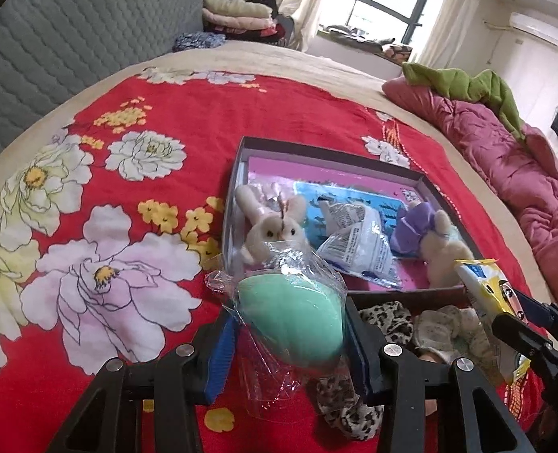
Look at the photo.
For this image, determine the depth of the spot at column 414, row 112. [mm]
882
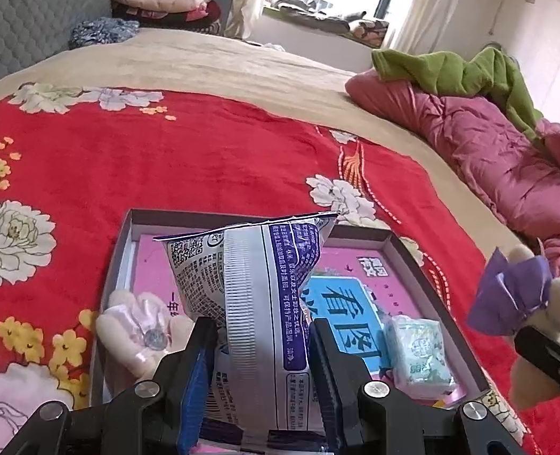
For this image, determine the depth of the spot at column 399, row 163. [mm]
626
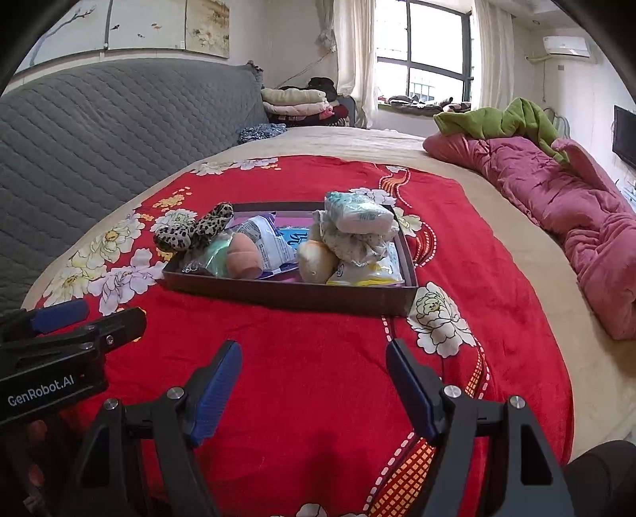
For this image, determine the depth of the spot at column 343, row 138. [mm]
1158
